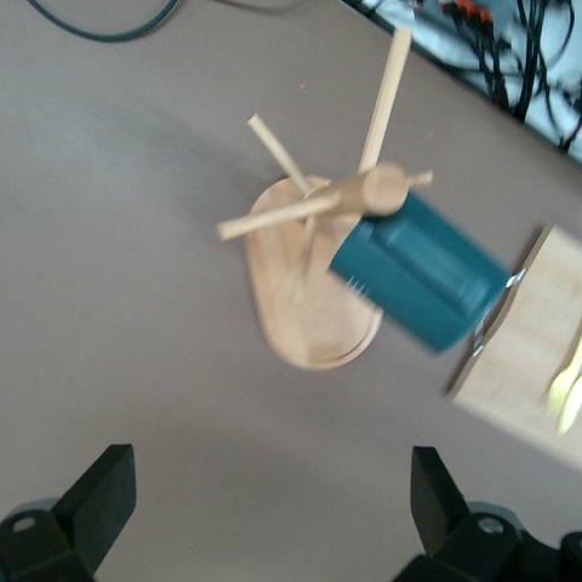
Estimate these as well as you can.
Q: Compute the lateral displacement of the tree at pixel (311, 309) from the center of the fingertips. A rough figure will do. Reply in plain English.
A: The TCP must translate sideways to align with the tree at pixel (311, 309), by 2 centimeters right.
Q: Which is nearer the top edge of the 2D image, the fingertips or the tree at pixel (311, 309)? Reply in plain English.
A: The tree at pixel (311, 309) is closer to the top edge than the fingertips.
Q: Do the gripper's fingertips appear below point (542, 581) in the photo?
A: No.
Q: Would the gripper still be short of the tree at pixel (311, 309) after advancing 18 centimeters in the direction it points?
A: Yes.
